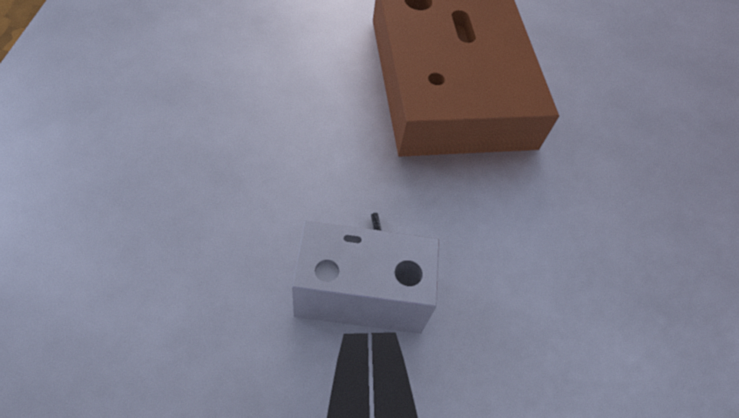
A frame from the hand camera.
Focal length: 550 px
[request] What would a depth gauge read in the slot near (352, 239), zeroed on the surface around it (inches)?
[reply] 0.2 inches
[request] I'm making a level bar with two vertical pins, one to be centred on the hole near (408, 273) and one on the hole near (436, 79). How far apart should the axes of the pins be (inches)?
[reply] 5.8 inches
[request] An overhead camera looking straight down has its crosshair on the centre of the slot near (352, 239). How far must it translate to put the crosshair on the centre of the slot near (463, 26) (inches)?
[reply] 7.7 inches
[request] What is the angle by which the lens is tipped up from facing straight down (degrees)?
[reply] 31°
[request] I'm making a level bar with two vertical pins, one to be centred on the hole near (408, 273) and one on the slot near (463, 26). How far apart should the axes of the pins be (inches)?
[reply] 8.0 inches
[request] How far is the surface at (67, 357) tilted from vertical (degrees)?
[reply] 90°
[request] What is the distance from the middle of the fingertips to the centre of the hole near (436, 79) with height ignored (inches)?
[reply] 8.6 inches
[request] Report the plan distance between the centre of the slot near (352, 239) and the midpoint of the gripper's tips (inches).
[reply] 3.4 inches
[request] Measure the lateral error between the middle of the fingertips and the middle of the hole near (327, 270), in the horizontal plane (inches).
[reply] 2.7 inches
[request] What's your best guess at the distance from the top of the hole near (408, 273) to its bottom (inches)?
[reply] 1.0 inches
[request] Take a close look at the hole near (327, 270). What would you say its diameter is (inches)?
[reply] 0.5 inches
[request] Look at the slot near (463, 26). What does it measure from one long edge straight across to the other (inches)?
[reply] 0.5 inches
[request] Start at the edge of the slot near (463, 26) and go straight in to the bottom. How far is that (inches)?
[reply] 0.5 inches
